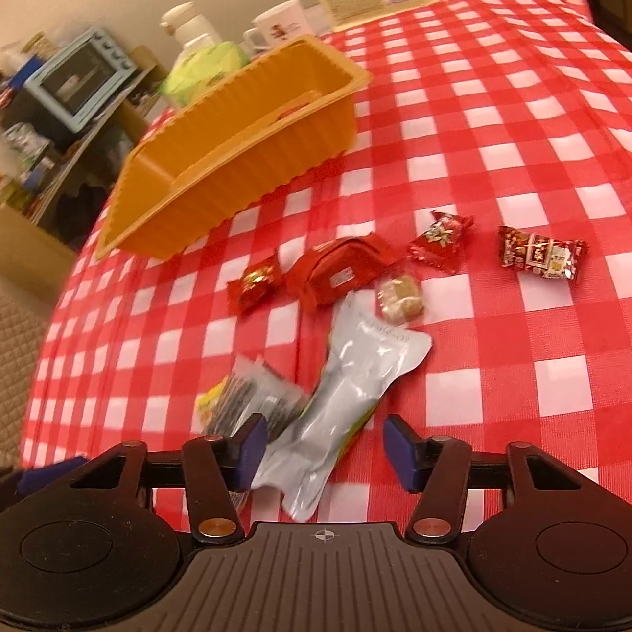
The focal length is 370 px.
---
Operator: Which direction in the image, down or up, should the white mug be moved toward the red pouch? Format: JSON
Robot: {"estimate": "down"}
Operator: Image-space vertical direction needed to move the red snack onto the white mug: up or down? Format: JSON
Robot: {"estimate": "up"}
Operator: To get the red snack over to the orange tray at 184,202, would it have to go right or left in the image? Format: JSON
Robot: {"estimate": "left"}
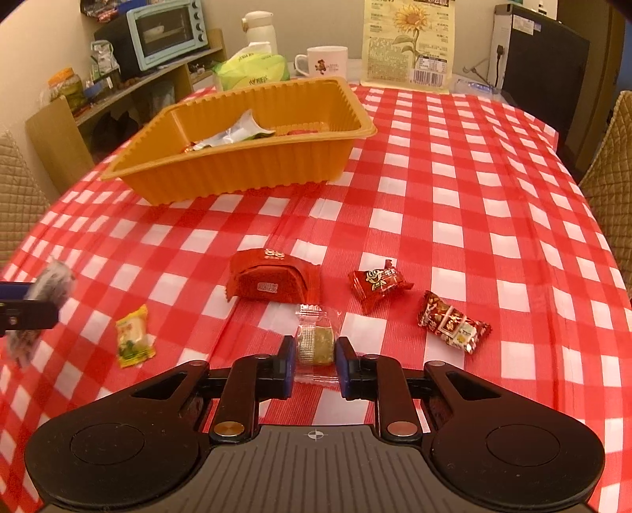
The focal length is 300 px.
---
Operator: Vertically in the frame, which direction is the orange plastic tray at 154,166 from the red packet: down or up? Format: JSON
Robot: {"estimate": "up"}
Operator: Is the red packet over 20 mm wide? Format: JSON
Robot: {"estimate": true}
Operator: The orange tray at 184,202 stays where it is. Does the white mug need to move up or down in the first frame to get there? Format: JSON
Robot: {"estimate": "down"}
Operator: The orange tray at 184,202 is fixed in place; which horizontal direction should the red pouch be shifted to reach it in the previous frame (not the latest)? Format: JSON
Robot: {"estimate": "left"}
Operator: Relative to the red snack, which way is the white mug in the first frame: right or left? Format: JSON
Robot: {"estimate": "left"}
